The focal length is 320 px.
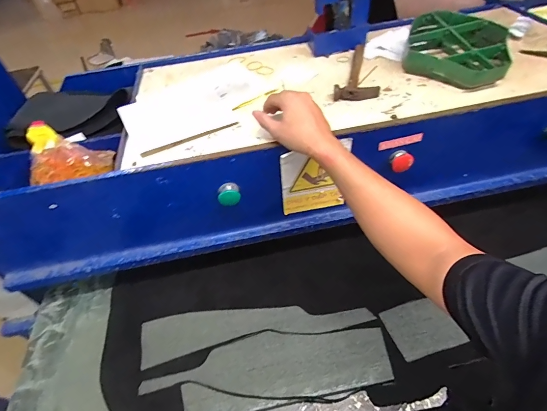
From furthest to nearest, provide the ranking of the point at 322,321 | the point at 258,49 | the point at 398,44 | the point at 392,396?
the point at 258,49, the point at 398,44, the point at 322,321, the point at 392,396

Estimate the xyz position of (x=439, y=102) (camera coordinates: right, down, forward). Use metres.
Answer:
(0.322, -0.201, 0.613)

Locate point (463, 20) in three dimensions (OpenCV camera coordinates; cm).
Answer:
(39.7, -38.6, 65.9)

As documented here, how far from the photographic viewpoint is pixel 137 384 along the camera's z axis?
1.925ft

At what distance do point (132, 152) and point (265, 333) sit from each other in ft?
1.412

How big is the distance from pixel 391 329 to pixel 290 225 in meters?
0.284

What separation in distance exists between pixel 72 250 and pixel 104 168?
17.7cm

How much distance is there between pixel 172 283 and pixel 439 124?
62.3 centimetres

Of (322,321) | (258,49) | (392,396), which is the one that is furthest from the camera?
(258,49)

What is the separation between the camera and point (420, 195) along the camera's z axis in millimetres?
701

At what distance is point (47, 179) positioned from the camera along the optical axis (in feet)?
1.933

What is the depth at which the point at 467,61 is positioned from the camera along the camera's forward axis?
0.644 meters

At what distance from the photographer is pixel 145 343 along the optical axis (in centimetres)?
63.1

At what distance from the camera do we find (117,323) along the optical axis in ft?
2.173

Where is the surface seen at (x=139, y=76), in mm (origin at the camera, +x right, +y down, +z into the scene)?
(-328, -313, 770)

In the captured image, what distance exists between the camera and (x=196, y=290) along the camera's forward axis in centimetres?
68.9

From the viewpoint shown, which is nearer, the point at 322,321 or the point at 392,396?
the point at 392,396

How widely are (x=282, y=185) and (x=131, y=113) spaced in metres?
0.338

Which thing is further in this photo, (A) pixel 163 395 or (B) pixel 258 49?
(B) pixel 258 49

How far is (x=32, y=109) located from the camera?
759 millimetres

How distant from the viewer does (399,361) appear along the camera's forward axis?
1.904ft

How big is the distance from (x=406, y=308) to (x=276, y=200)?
0.347 m

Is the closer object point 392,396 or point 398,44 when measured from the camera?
point 392,396
